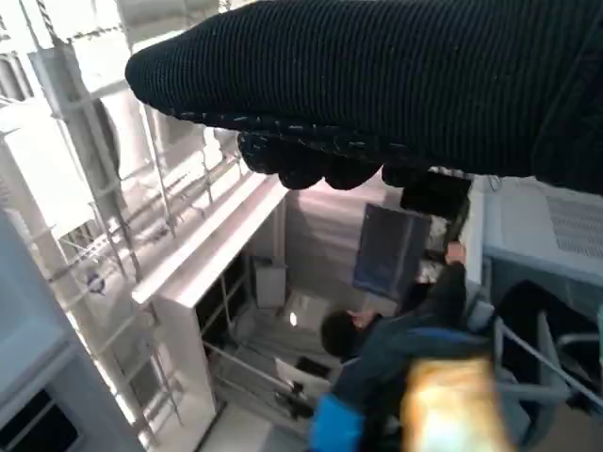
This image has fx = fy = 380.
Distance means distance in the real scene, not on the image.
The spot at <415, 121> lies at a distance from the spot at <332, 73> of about 1.6cm.
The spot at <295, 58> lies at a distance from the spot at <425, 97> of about 2.3cm.
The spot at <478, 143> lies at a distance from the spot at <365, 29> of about 2.7cm.
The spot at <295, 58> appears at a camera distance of 6.6cm.
